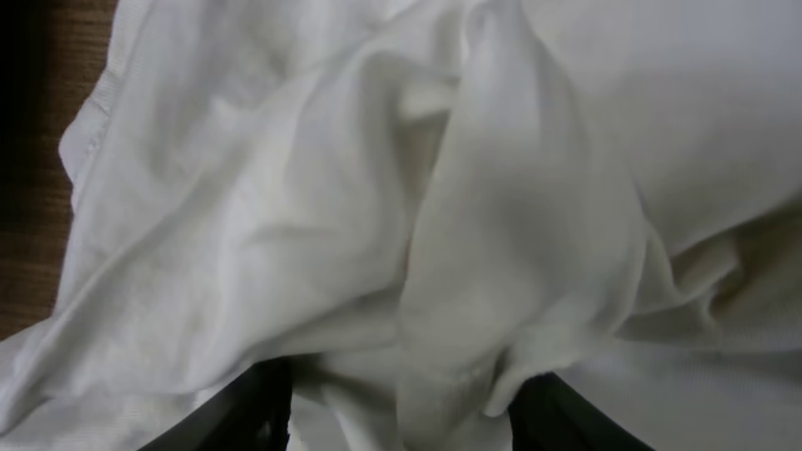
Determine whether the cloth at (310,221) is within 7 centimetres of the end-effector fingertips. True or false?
true
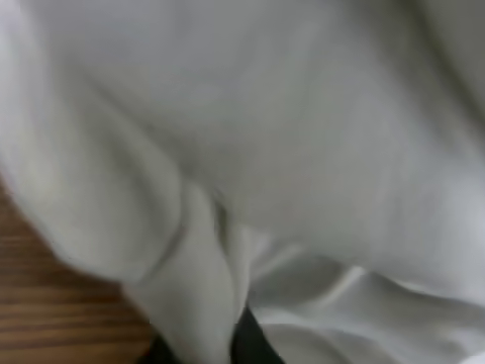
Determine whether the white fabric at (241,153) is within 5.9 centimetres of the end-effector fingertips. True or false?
true
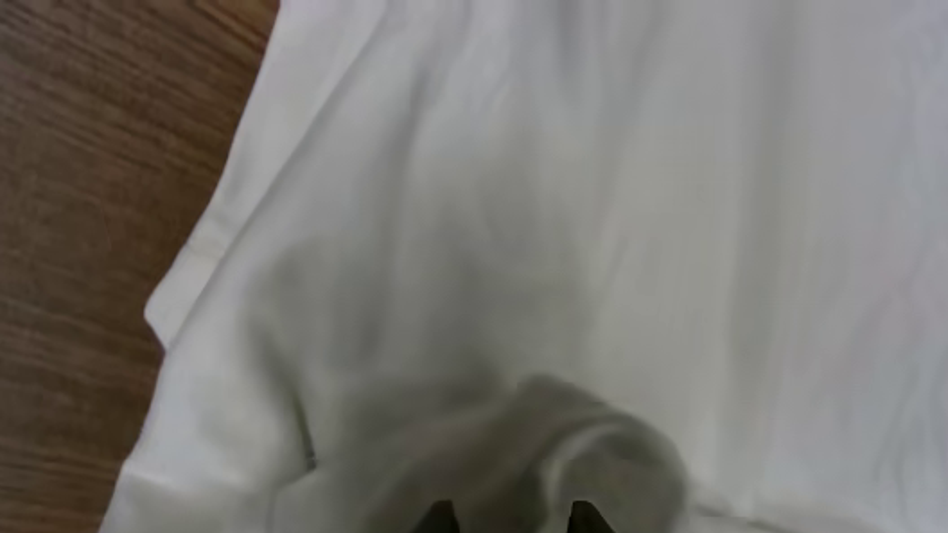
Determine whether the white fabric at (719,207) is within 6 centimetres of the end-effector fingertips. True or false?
false
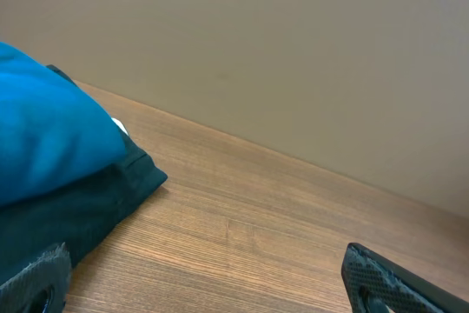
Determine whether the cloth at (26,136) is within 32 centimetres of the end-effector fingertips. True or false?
true
